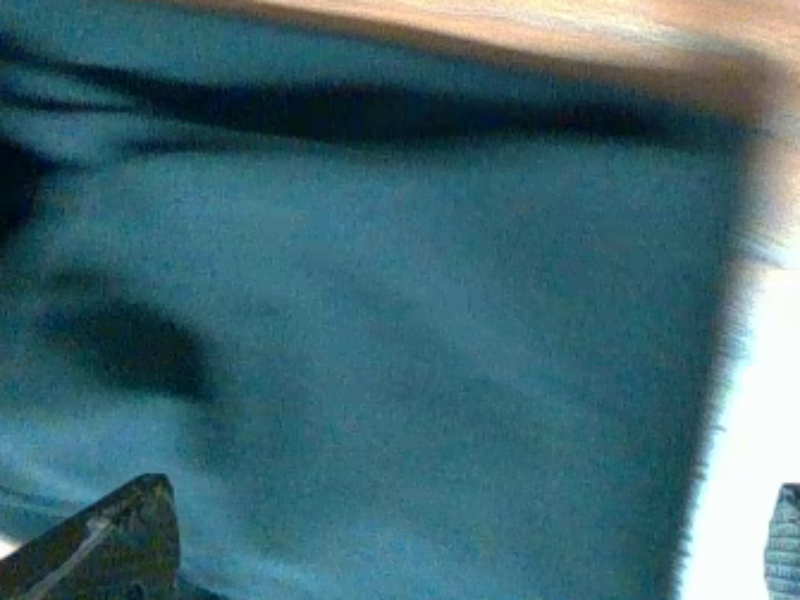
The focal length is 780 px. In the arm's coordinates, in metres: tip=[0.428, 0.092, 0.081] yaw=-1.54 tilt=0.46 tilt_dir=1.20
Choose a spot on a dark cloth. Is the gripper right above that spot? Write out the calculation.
Dark cloth: pixel (302, 268)
Spot straight below the gripper: (641, 320)
Offset right in the image: about -0.090 m
Offset up in the image: about 0.002 m
Image right, in the arm's axes = (cos(yaw), sin(yaw)) = (cos(-1.54), sin(-1.54)) = (0.031, -1.000)
Image up, in the arm's axes = (-sin(yaw), cos(yaw)) = (1.000, 0.031)
Move = offset right * image right + offset up * image up = -0.090 * (0.031, -1.000) + 0.002 * (1.000, 0.031) = (-0.001, 0.090) m
Target = tip + move = (0.428, 0.092) + (-0.001, 0.090) = (0.427, 0.182) m
Distance to move = sqrt((-0.001)^2 + 0.090^2) = 0.090 m
Lined up (within 0.02 m)? 0.090 >= 0.02, so no
